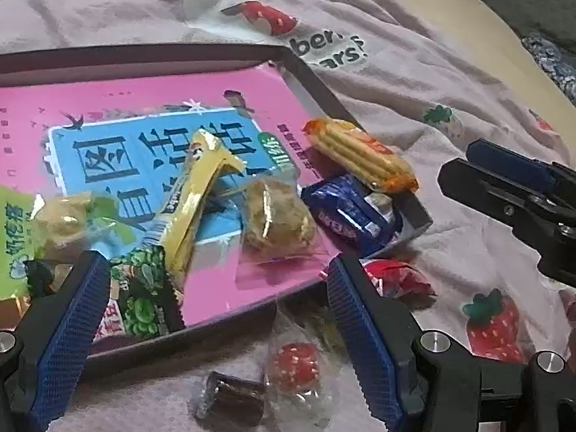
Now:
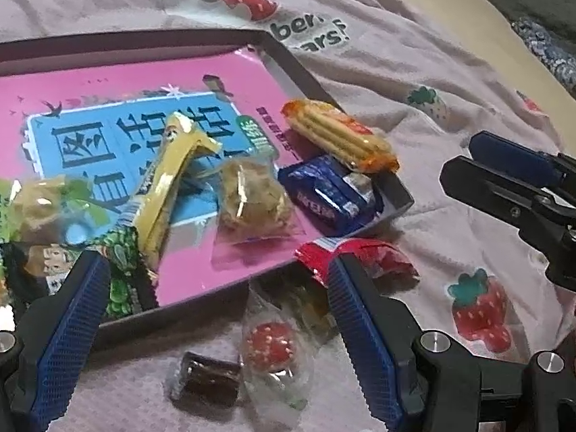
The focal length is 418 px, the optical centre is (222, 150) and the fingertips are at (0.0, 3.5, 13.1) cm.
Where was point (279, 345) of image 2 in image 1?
[306, 365]
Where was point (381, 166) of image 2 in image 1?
[402, 186]
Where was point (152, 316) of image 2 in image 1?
[179, 336]
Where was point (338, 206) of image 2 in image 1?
[360, 226]
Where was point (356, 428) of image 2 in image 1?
out of view
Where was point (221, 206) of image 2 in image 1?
[245, 225]
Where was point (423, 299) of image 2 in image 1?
[438, 317]
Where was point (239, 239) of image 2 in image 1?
[264, 259]
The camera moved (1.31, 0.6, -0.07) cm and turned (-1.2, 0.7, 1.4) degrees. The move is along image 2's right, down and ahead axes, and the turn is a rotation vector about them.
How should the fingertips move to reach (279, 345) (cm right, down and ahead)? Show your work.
Same point in image 1: (306, 365)
Lens distortion: too large to triangulate
Estimated depth ≈ 18.5 cm
Right of the camera ≈ 2.8 cm
Down from the camera ≈ 9.4 cm
Offset = (right, down, depth) - fingertips = (2.8, 9.4, 18.5) - (0.0, 3.5, 13.1) = (2.8, 5.9, 5.4) cm
Would closing now pinch that exact spot? no
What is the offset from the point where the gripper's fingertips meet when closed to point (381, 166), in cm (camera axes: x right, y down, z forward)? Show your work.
Same point in image 1: (402, 186)
Lens distortion: too large to triangulate
Estimated depth ≈ 29.4 cm
Right of the camera ≈ 11.8 cm
Down from the camera ≈ 1.1 cm
Offset = (right, down, depth) - fingertips = (11.8, 1.1, 29.4) - (0.0, 3.5, 13.1) = (11.8, -2.4, 16.3) cm
Would closing now pinch that exact spot? no
